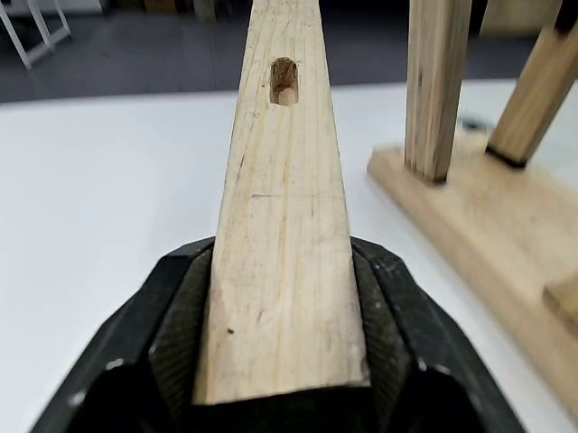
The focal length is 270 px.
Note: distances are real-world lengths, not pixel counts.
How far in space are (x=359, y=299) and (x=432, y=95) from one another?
18.8cm

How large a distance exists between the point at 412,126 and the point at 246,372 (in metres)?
0.229

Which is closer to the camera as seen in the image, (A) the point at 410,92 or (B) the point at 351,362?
(B) the point at 351,362

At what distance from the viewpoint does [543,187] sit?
23.1cm

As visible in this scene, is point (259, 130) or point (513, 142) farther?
point (513, 142)

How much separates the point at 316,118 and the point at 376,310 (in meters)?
0.082

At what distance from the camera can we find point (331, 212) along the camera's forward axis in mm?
90

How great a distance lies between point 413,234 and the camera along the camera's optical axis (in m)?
0.225

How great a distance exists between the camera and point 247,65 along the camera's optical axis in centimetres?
13.0

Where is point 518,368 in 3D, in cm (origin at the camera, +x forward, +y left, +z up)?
(15.8, -13.4, -8.0)

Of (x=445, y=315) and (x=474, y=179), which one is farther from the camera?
(x=474, y=179)

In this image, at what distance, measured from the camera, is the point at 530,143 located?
239 mm

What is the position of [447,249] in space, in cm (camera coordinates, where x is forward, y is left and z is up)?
(20.5, -11.9, -1.4)

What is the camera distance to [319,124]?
112 millimetres

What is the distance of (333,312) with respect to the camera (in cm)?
7.2

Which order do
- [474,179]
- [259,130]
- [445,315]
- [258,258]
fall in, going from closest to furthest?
[445,315], [258,258], [259,130], [474,179]

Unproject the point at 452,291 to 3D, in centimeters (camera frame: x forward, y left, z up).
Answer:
(19.1, -11.4, -4.3)

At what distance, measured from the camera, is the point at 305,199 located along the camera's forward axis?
0.306 feet

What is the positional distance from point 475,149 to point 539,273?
0.147 meters

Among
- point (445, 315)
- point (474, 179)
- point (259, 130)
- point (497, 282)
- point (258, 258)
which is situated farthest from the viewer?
point (474, 179)

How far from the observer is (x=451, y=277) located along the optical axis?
20.0 cm

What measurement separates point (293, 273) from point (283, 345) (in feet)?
0.063

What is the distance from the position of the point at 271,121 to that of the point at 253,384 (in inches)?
3.75
